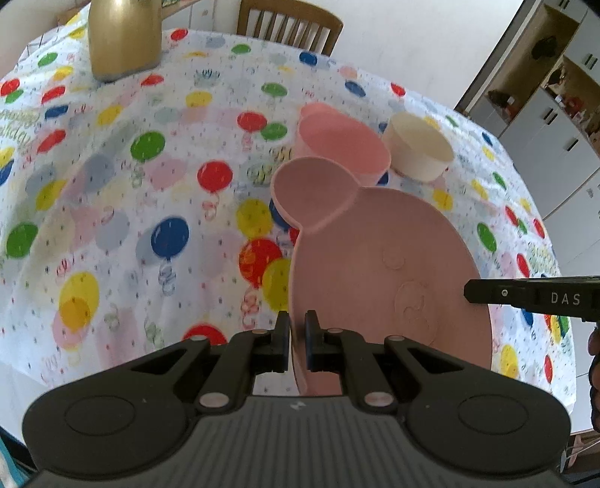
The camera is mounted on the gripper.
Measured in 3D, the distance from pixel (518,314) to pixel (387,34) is 48.2 in.
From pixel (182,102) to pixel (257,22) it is 38.4 in.
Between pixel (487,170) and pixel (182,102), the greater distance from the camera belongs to pixel (487,170).
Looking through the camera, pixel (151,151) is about 11.4 in away.
